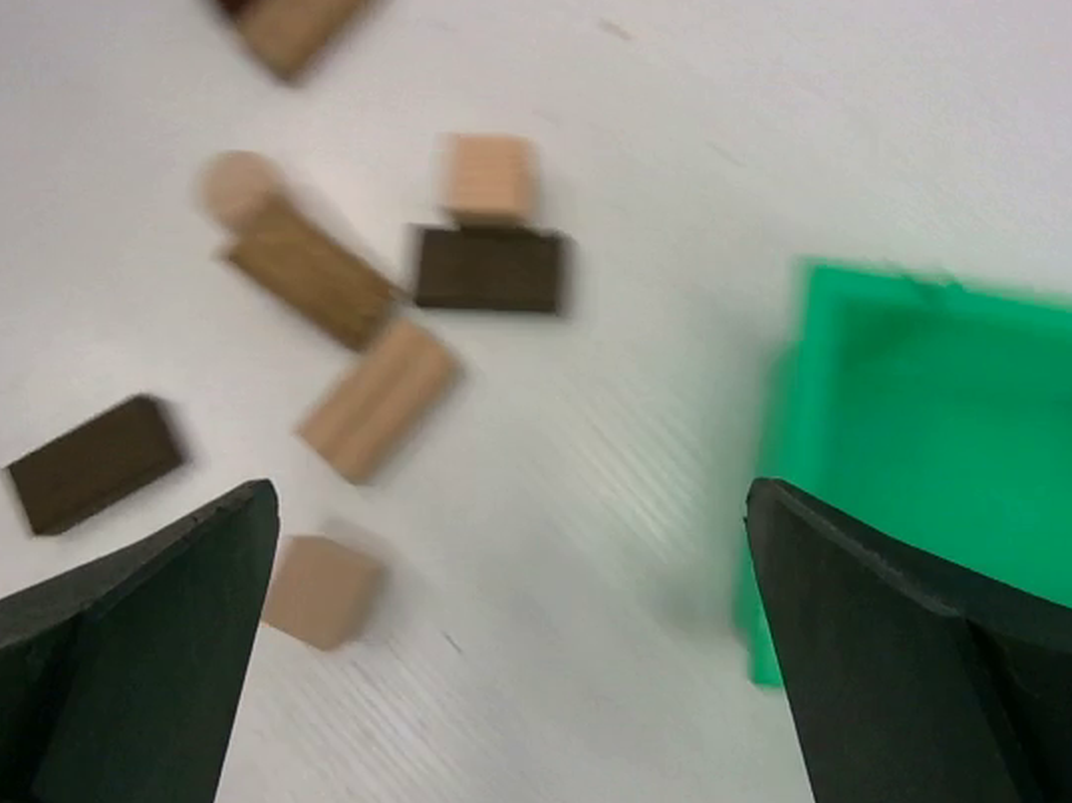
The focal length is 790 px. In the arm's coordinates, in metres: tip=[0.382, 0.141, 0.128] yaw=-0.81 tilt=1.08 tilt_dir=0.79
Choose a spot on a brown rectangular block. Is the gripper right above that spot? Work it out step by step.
Brown rectangular block: pixel (403, 373)
Where the gripper would land: (542, 510)
Error right in the image ≈ -0.049 m
Error up in the image ≈ 0.049 m
Image right, in the arm's axes = (cos(yaw), sin(yaw)) = (cos(-0.81), sin(-0.81)) = (0.689, -0.724)
Image up, in the arm's axes = (-sin(yaw), cos(yaw)) = (0.724, 0.689)
Move = error right × image right + error up × image up = -0.049 × (0.689, -0.724) + 0.049 × (0.724, 0.689) = (0.002, 0.069) m
Target = tip + move = (0.382, 0.141) + (0.002, 0.069) = (0.384, 0.210) m
Length of the move = √(0.002² + 0.069²) = 0.069 m
Lined up (within 0.02 m)? 0.069 ≥ 0.02, so no
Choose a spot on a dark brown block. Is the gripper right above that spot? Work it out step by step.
Dark brown block: pixel (120, 451)
Where the gripper would land: (542, 510)
Error right in the image ≈ -0.156 m
Error up in the image ≈ 0.022 m
Image right, in the arm's axes = (cos(yaw), sin(yaw)) = (cos(-0.81), sin(-0.81)) = (0.689, -0.724)
Image up, in the arm's axes = (-sin(yaw), cos(yaw)) = (0.724, 0.689)
Move = error right × image right + error up × image up = -0.156 × (0.689, -0.724) + 0.022 × (0.724, 0.689) = (-0.092, 0.128) m
Target = tip + move = (0.382, 0.141) + (-0.092, 0.128) = (0.290, 0.269) m
Length of the move = √((-0.092)² + 0.128²) = 0.158 m
Lined up (within 0.02 m)? 0.158 ≥ 0.02, so no
